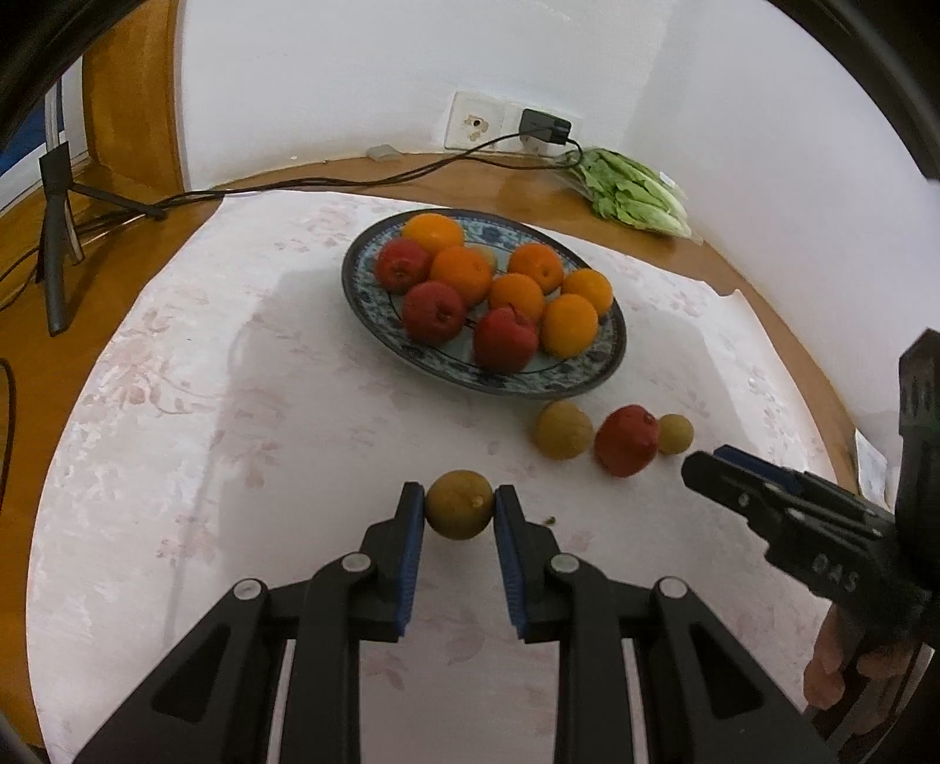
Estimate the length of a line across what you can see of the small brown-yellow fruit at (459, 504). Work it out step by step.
Real size ≈ 2.4 cm
Opposite edges: (459, 469), (459, 540)
Apparent size = 540 − 469 = 71 px
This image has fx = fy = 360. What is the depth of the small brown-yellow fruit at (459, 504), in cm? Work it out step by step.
Distance from the camera = focal length × real size ÷ apparent size = 360 × 2.4 ÷ 71 = 12.2 cm
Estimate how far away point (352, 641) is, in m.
0.059
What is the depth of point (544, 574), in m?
0.076
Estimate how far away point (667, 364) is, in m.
0.231
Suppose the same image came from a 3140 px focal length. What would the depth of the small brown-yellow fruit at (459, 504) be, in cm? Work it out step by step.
Distance from the camera = focal length × real size ÷ apparent size = 3140 × 2.4 ÷ 71 = 106.1 cm
